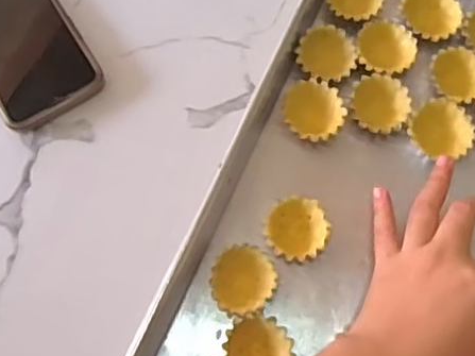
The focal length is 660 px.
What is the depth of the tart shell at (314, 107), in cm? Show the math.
Edges: (281, 111), (347, 111)
True size ≈ 4.9 cm
Apparent size = 347 - 281 = 66 px
Depth = focal length · true size / apparent size = 660 · 4.9 / 66 = 49.0 cm
